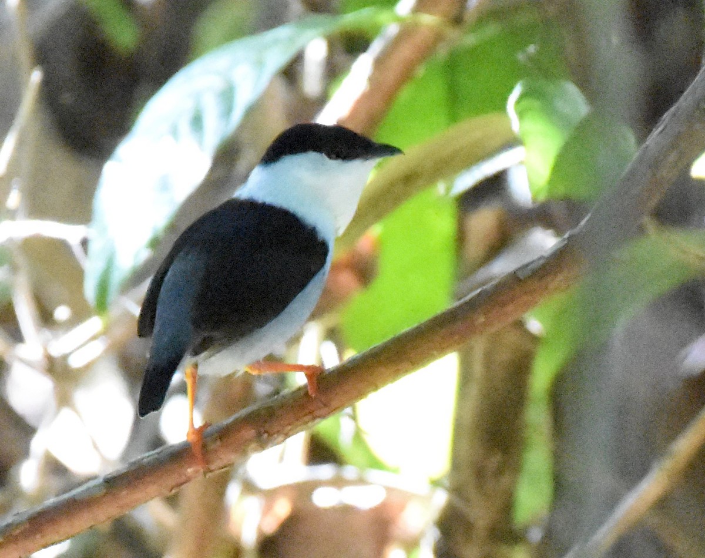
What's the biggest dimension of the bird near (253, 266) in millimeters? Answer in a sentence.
The actual length of the bird near (253, 266) is close to 103 millimetres.

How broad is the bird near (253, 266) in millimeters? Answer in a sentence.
The bird near (253, 266) has a width of 43 millimetres.

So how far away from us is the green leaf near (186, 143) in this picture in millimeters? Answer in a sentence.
The z-distance from the camera to the green leaf near (186, 143) is 384 millimetres.

